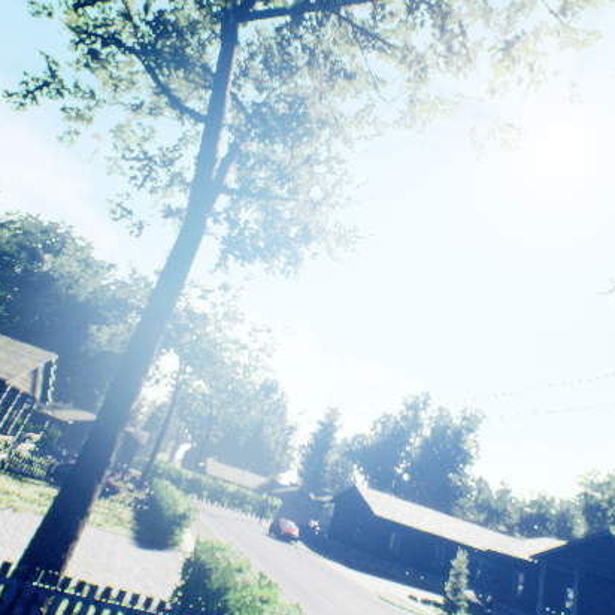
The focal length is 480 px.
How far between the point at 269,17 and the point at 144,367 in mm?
8400

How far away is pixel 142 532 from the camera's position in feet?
83.0

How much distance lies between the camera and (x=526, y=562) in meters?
35.6

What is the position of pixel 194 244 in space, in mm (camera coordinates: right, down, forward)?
(-2453, -1463, 10996)

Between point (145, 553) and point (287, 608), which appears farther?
point (145, 553)

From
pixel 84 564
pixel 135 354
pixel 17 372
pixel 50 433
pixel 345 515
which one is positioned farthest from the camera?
pixel 50 433

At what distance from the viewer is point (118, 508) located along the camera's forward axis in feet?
104

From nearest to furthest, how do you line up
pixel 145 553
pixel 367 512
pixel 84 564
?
pixel 84 564 < pixel 145 553 < pixel 367 512

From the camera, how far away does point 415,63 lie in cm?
1200

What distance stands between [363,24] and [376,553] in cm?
4437

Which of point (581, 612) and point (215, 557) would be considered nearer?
point (215, 557)

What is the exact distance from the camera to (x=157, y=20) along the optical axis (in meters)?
14.5

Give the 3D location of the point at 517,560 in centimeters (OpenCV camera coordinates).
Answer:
(1642, 1949, 3648)

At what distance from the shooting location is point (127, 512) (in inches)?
1221

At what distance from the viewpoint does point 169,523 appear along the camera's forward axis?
75.8ft

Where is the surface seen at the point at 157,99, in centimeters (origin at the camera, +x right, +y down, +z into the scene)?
(-632, -903, 2093)

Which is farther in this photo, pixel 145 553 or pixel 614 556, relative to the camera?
pixel 614 556

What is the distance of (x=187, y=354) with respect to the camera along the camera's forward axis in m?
50.4

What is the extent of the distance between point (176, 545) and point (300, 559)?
14.8 m

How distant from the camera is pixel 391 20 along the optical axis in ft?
39.6

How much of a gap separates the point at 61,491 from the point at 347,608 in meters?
16.8

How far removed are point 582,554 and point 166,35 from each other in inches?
1250

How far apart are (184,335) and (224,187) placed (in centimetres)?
4433
